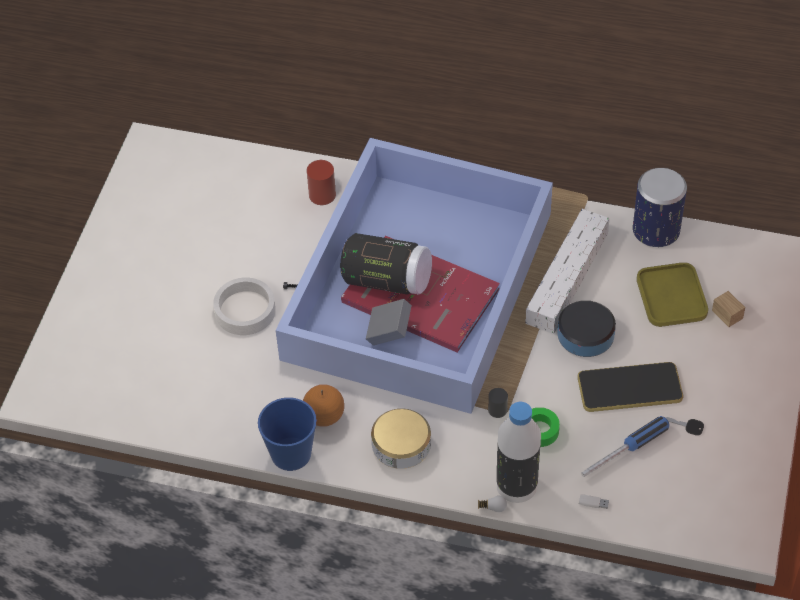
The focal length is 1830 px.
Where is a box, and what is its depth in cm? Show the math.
Position in the image: (567, 270)
Endpoints: (552, 262), (582, 278)
Apparent size = sqrt((582 - 552)**2 + (278 - 262)**2) = 34 px
True size ~ 5.2 cm
Depth = focal length * true size / apparent size = 1830 * 5.2 / 34 = 279.9 cm
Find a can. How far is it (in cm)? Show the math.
Position in the image: (586, 328)
Endpoints: (558, 326), (614, 331)
Apparent size = sqrt((614 - 558)**2 + (331 - 326)**2) = 56 px
True size ~ 8.2 cm
Depth = focal length * true size / apparent size = 1830 * 8.2 / 56 = 268.0 cm
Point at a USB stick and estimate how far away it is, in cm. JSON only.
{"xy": [593, 501], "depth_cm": 254.3}
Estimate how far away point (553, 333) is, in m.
2.729
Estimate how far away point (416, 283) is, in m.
2.714
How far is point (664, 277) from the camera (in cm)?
278.8
